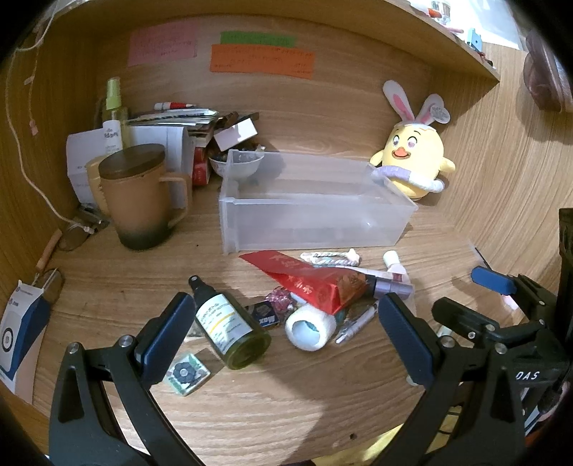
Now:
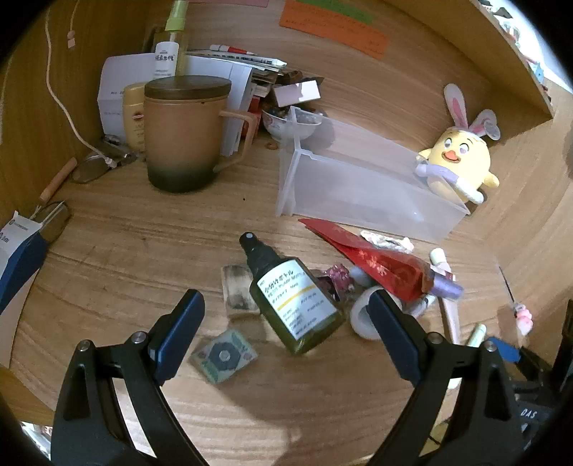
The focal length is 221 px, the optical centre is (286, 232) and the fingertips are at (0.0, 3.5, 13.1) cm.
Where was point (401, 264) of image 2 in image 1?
[319, 282]
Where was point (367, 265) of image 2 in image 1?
[295, 287]
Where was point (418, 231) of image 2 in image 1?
[370, 238]
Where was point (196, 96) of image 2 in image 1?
[134, 173]
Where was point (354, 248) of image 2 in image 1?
[283, 274]
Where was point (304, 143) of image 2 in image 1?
[251, 180]
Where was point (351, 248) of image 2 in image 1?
[281, 275]
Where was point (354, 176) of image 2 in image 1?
[288, 207]
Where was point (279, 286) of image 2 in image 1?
[209, 316]
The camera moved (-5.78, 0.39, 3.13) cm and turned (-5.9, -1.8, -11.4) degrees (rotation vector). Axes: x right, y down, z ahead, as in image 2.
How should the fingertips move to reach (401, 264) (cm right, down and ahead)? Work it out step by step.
Match in image 1: (319, 282)
Lens distortion: too large to triangulate
Depth by eye ≈ 14.2 cm
Right of the camera ≈ 8.3 cm
Down from the camera ≈ 2.2 cm
Offset = (right, down, depth) − fingertips = (8.3, 2.2, 14.2) − (0.0, 3.5, 13.1) = (8.3, -1.3, 1.1) cm
If I closed now, would that point be between the fingertips? no
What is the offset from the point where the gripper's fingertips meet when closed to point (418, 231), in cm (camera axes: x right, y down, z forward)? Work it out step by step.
Match in image 1: (370, 238)
Lens distortion: too large to triangulate
Depth by eye ≈ 25.7 cm
Right of the camera ≈ 17.7 cm
Down from the camera ≈ -0.2 cm
Offset = (right, down, depth) − fingertips = (17.7, -0.2, 25.7) − (0.0, 3.5, 13.1) = (17.7, -3.7, 12.6) cm
If I closed now, would that point be between the fingertips? no
